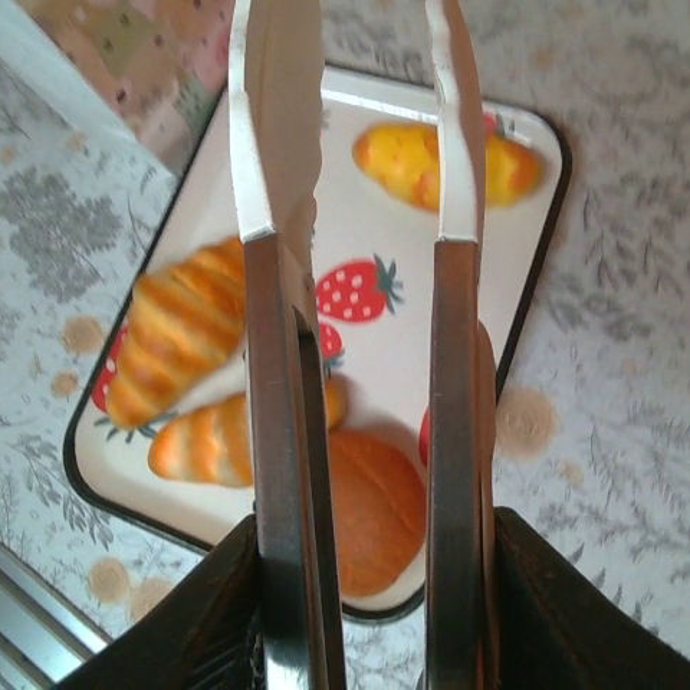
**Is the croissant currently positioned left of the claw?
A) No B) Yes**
B

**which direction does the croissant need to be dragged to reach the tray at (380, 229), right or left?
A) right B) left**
A

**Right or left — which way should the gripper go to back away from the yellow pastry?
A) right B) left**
B

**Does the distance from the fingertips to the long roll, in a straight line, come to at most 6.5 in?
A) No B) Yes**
A

